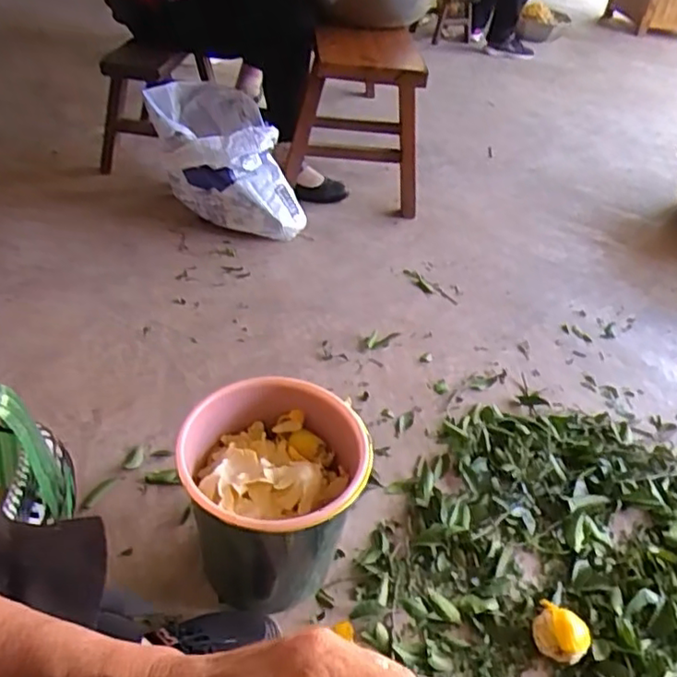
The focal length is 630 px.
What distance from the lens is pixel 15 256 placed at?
1319 millimetres

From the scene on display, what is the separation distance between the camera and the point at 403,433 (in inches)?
42.53

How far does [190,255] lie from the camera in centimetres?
137.9

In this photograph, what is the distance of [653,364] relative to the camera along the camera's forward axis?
4.261 ft

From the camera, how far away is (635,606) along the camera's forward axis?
85.4 cm

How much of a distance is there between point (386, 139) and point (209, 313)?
64.0 centimetres

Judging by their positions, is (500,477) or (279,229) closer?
(500,477)

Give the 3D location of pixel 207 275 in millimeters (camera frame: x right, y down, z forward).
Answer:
(-279, -134, 1334)

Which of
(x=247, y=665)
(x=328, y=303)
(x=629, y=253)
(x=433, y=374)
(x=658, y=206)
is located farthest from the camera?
(x=658, y=206)

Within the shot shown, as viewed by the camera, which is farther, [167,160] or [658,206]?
[658,206]

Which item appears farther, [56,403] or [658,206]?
[658,206]

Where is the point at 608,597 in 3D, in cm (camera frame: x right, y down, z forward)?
(37.5, 35.9, 87.2)

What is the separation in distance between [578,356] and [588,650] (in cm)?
63.3

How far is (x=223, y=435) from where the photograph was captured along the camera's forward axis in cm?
81.7

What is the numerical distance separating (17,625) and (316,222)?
1.330 meters

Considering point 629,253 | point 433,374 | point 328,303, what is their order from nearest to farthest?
1. point 433,374
2. point 328,303
3. point 629,253

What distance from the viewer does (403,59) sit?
148.6 cm

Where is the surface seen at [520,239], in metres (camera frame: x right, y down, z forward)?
(0.476, -0.259, 1.639)

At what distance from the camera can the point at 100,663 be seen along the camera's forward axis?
0.956ft

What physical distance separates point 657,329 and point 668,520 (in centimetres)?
54.3

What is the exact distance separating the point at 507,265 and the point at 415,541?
0.846 metres

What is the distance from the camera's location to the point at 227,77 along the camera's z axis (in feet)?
6.651

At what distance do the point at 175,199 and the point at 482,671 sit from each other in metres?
1.165
